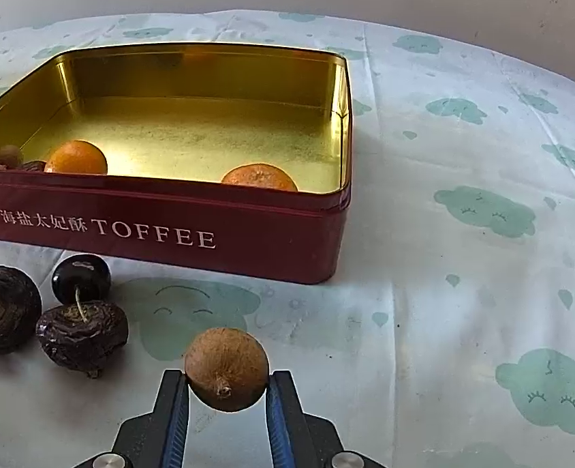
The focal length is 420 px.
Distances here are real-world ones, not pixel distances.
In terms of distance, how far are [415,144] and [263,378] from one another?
0.236 m

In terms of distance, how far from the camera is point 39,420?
0.437 feet

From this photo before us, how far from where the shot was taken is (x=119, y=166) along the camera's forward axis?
0.254 metres

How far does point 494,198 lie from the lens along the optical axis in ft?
0.846

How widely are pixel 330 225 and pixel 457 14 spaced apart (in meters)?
0.598

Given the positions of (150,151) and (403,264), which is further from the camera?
(150,151)

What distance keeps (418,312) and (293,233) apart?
2.74 inches

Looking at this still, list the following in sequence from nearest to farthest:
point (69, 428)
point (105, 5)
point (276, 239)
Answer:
1. point (69, 428)
2. point (276, 239)
3. point (105, 5)

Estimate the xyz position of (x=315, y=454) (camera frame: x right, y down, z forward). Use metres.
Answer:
(0.007, 0.045, 0.078)

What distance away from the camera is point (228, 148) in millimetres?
274

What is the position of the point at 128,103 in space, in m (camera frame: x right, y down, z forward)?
(-0.128, -0.111, 0.320)

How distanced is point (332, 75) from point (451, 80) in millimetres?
184

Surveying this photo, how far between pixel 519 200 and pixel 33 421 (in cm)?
30.9

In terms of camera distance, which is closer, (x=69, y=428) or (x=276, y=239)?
(x=69, y=428)

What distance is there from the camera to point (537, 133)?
34.5 cm

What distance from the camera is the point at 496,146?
1.020 feet

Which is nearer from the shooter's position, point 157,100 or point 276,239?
point 276,239

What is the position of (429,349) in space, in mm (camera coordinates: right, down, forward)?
(64, 49, 173)

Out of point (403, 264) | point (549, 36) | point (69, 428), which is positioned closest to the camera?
point (69, 428)

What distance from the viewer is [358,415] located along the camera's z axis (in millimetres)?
149

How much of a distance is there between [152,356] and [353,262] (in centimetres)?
10.5

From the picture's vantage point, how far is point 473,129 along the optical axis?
0.327 metres

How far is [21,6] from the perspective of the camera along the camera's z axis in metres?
0.643
